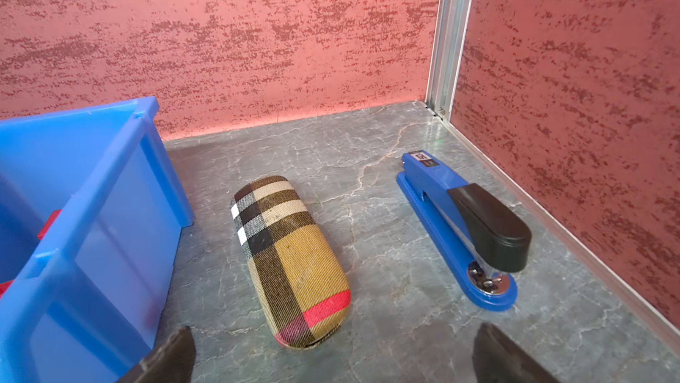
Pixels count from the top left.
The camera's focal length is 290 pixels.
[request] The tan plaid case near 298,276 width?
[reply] 59 mm
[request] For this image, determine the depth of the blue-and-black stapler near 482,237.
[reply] 191 mm
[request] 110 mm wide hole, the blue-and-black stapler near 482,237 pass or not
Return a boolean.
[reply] True
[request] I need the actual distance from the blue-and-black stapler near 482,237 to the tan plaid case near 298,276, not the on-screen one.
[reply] 126 mm
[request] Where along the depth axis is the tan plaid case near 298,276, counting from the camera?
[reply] 194 mm
